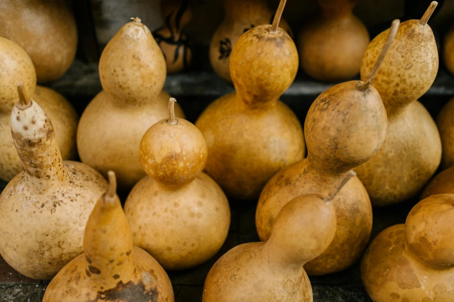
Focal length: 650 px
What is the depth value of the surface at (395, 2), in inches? 39.9 in
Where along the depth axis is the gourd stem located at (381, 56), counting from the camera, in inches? 24.5 in
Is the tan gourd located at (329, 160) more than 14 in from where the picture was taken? yes
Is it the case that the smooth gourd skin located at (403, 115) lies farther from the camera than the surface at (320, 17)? no
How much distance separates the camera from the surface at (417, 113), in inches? 33.9 in
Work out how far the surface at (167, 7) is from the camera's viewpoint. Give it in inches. 38.5 in
